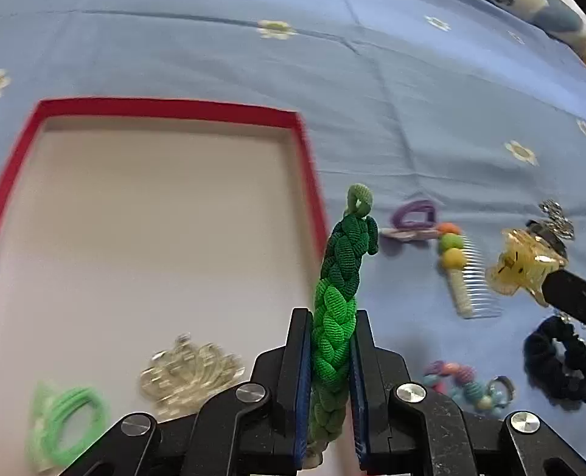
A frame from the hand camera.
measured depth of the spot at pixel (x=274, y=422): 76 millimeters.
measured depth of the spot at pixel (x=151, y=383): 174 millimeters.
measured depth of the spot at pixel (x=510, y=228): 321 millimeters.
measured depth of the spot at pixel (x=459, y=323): 248 millimeters.
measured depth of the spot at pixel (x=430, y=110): 380 millimeters.
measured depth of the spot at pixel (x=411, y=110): 369 millimeters.
